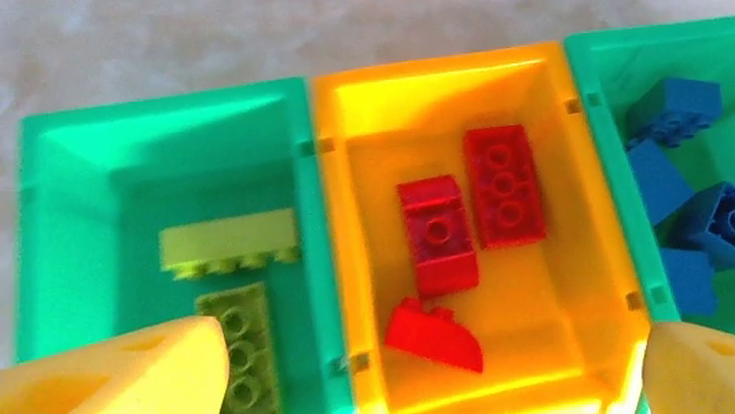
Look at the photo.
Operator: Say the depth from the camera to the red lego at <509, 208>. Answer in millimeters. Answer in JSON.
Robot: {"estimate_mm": 288}
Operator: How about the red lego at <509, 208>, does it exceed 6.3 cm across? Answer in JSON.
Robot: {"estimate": false}
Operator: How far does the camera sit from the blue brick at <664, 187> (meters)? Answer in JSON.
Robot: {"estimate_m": 0.285}
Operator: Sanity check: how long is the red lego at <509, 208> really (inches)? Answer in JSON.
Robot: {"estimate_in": 2.5}
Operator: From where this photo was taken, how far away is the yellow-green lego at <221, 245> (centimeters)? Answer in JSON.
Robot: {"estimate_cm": 25.8}
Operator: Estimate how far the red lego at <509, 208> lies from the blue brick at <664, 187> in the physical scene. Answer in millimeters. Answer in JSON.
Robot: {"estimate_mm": 83}
